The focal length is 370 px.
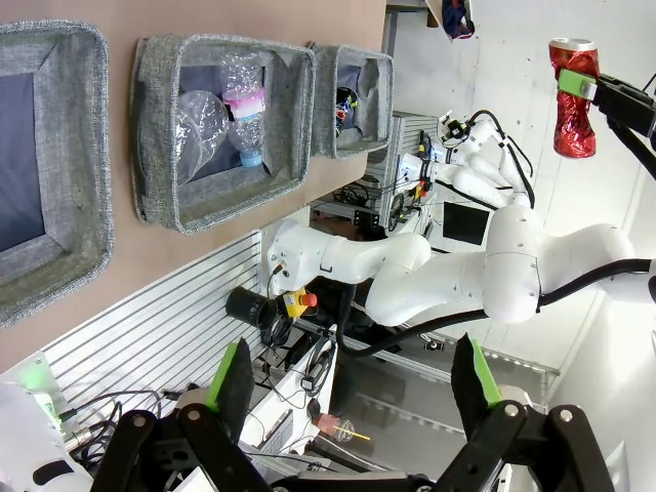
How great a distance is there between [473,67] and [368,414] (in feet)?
10.985

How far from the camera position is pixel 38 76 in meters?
0.232

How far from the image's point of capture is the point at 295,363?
1152 mm

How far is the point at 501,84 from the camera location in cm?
294.8

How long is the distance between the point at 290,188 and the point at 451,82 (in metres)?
3.228

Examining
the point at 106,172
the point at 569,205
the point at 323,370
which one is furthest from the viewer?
the point at 569,205

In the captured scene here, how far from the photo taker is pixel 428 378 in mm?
3504

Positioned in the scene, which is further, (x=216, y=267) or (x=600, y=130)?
(x=600, y=130)

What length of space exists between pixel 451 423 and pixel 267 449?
2586mm

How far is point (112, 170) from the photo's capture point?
1.174ft

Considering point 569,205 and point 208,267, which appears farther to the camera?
point 569,205

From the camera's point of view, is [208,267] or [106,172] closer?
[106,172]

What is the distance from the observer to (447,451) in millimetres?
2812

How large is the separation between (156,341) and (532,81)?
349.5cm

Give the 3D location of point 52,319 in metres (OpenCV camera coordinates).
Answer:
(-0.314, 0.076, 0.327)

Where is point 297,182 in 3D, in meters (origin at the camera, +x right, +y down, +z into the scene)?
(-0.057, -0.110, 0.589)

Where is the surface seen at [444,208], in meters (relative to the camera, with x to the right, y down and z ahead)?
(0.876, -0.337, 2.827)

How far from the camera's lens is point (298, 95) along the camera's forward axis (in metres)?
0.552

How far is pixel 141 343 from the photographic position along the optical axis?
64.5 cm

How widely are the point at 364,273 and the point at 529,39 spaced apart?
10.331ft

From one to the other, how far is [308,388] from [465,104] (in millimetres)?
3019

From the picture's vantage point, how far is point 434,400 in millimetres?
3278

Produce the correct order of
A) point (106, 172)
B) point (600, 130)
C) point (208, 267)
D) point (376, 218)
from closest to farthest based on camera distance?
point (106, 172)
point (208, 267)
point (376, 218)
point (600, 130)
